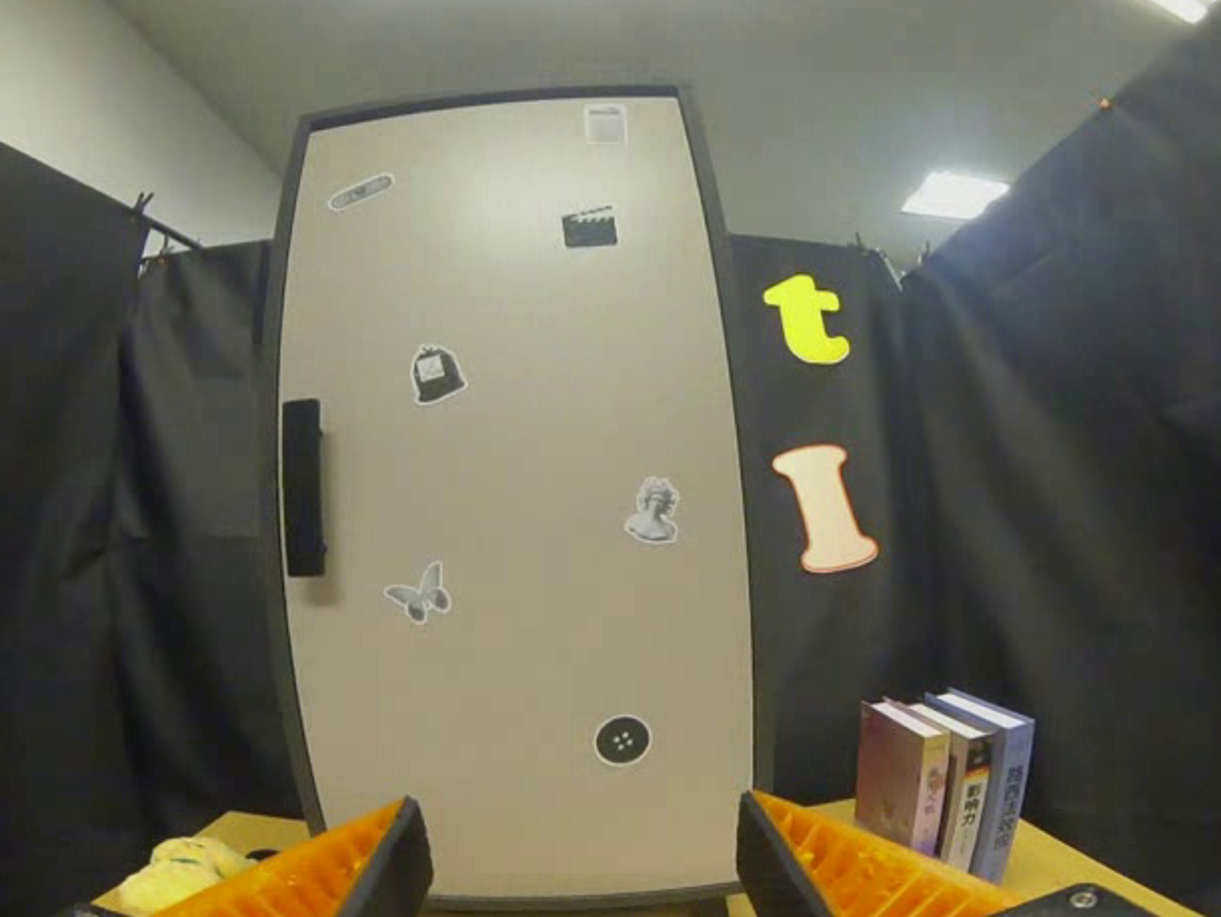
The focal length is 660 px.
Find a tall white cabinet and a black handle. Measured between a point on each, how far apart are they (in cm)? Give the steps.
Tall white cabinet: at (515, 505), depth ≈ 43.1 cm
Black handle: at (305, 487), depth ≈ 41.7 cm
Gap in the image plane ≈ 14.5 cm
Depth gap = 43.1 − 41.7 = 1.4 cm
Distance = √(gap in the image plane² + depth gap²) = √(14.5² + 1.4²) = 14.6 cm
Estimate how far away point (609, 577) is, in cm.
42.7
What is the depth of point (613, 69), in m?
1.829
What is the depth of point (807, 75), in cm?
171.8
